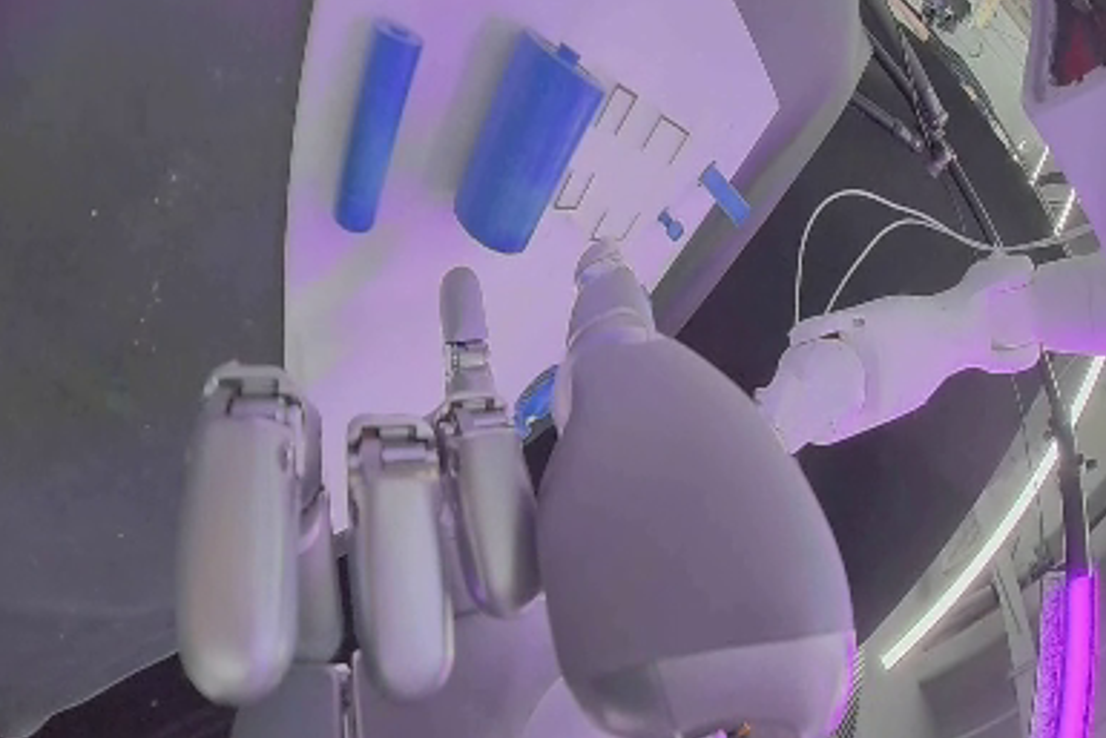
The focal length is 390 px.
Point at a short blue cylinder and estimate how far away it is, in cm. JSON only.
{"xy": [544, 101], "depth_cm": 11.3}
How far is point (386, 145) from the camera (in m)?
0.096
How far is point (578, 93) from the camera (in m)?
0.113
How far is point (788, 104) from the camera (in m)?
0.329
